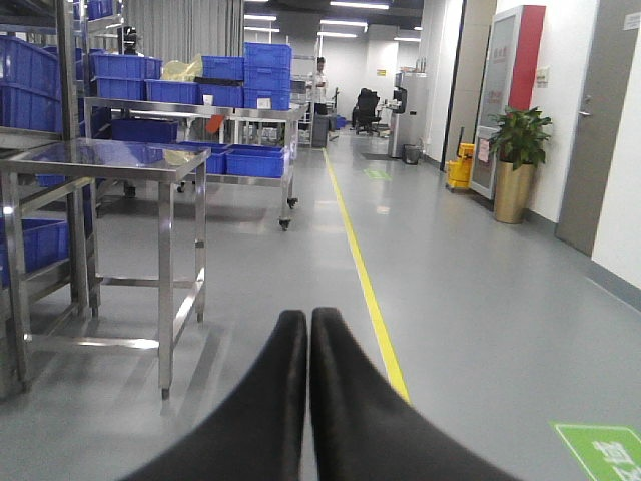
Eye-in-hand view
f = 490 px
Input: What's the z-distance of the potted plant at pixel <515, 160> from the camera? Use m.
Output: approximately 4.3 meters
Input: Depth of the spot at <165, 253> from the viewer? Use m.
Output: approximately 1.5 meters
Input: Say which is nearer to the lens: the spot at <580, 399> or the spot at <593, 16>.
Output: the spot at <580, 399>
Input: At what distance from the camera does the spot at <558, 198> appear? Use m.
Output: approximately 4.0 meters
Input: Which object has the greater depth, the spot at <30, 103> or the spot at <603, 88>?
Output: the spot at <603, 88>
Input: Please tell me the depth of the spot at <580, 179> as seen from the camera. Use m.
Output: approximately 3.6 meters
